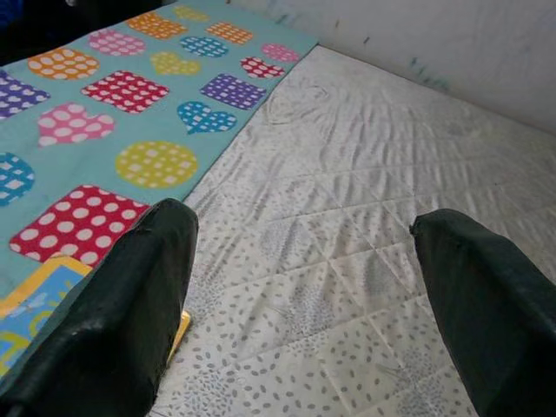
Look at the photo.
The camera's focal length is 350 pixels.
Q1. Along the viewing direction, how far away is the spot at pixel 363,77? Roughly is fine.
A1. ~1178 mm

Q2. Say which is nearer to the lens: the spot at pixel 296,142 or the spot at pixel 84,133.
A2. the spot at pixel 84,133

Q3. How far back from the lens is the spot at pixel 379,179? Roughly is fine.
A3. ~755 mm

Q4. Which one is less deep in the scene, the spot at pixel 263,342 or the spot at pixel 286,72?
A4. the spot at pixel 263,342

Q5. distance camera the spot at pixel 186,141
Roughly is fine.
A5. ~685 mm

Q6. How far is the spot at pixel 186,141 from the spot at pixel 296,142? Roughly is fine.
A6. ~237 mm

Q7. The spot at pixel 286,72 to the spot at pixel 363,77, how far? Roughly is fine.
A7. ~298 mm

